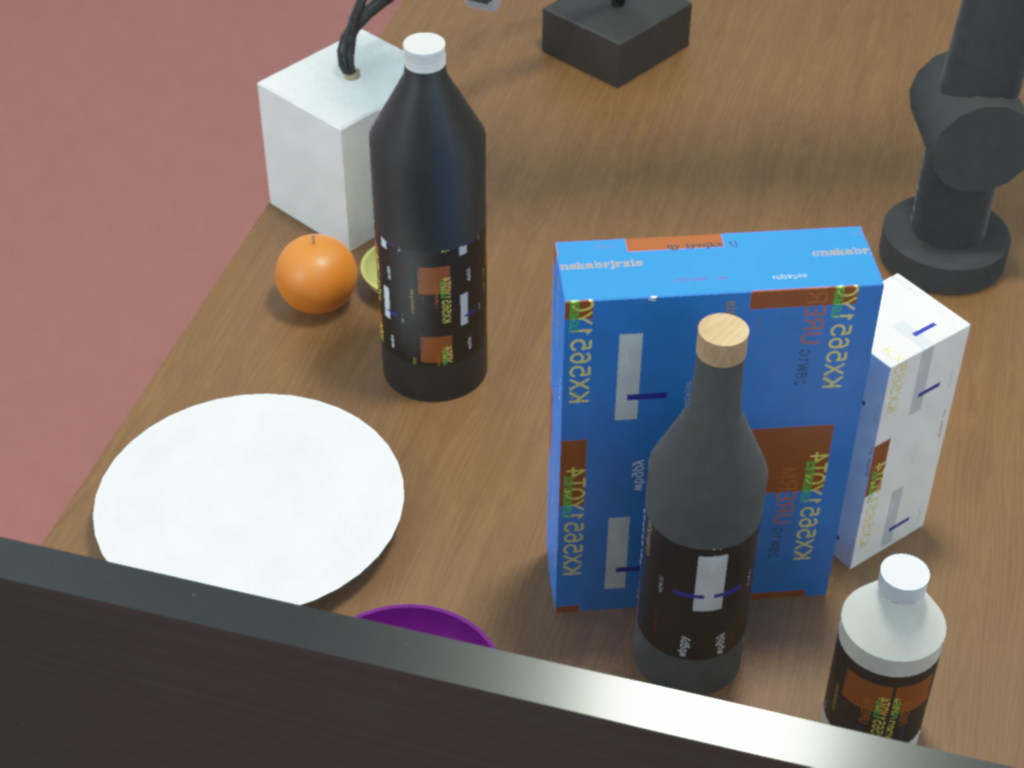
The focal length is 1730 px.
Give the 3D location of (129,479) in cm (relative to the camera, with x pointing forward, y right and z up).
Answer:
(133.0, -29.5, -7.4)

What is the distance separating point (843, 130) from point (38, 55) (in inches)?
68.16

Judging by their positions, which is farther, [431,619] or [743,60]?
[743,60]

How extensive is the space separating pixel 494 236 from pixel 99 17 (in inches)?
68.11

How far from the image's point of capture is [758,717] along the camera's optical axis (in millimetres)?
636

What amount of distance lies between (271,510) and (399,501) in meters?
0.101

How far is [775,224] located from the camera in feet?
5.262

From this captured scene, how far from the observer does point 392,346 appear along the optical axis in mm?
1398

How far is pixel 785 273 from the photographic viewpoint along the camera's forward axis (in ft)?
3.540

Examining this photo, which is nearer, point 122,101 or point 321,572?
point 321,572

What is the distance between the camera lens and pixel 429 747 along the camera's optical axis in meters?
0.678

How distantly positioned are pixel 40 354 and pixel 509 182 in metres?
1.000

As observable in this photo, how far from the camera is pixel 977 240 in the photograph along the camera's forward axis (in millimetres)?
1520

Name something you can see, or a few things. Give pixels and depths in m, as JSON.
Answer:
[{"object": "box", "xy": [646, 385], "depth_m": 1.110}]

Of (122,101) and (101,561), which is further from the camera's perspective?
(122,101)

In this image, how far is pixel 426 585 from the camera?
1.272 meters

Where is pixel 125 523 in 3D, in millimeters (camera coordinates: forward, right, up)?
(1298, -291, -105)

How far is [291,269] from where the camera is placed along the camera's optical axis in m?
1.464
